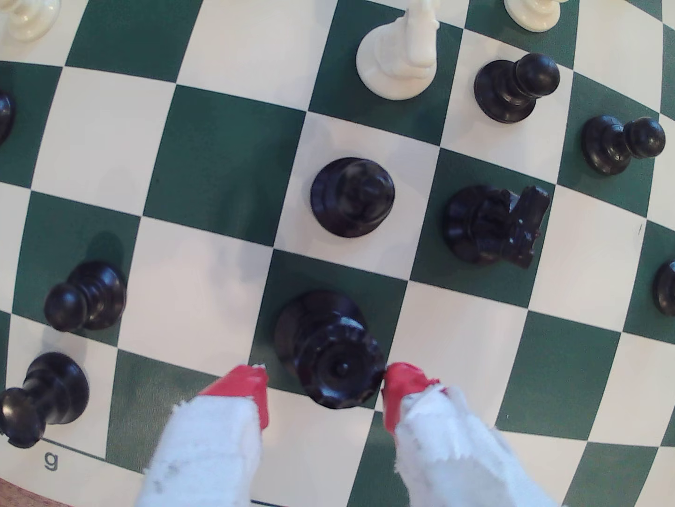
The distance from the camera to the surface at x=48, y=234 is 0.147 metres.
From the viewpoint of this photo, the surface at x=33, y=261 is 0.147 metres away.
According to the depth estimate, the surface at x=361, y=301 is 0.155 metres from the camera.
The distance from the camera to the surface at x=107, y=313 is 0.143 metres.
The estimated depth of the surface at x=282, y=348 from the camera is 0.147 metres.
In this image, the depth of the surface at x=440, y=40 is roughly 0.151 metres.
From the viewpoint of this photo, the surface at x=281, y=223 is 0.152 metres away.
